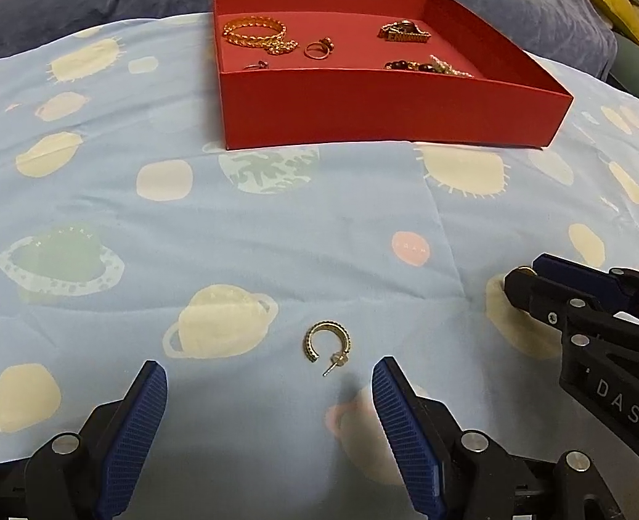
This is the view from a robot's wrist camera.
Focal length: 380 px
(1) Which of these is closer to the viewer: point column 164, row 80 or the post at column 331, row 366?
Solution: The nearer one is the post at column 331, row 366.
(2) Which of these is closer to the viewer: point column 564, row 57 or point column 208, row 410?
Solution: The nearer one is point column 208, row 410.
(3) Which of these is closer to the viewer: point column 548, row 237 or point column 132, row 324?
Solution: The nearer one is point column 132, row 324.
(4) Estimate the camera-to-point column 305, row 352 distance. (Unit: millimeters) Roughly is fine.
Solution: Approximately 142 mm.
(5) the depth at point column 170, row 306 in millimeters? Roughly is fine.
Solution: Approximately 143 mm.
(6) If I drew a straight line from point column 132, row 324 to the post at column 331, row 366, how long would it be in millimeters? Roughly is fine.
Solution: That's roughly 80 mm.
